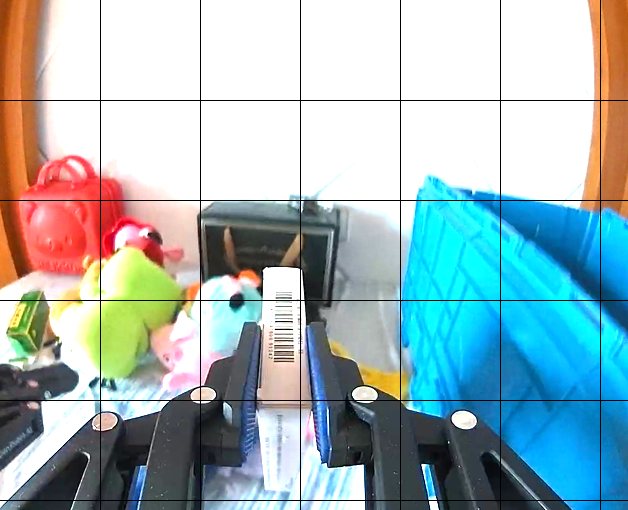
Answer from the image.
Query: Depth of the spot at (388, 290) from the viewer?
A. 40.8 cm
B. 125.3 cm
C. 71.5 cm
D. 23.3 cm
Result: C
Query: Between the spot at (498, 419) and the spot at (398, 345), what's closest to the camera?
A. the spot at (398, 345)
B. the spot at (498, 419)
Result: B
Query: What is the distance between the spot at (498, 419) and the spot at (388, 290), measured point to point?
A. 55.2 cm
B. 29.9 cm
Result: A
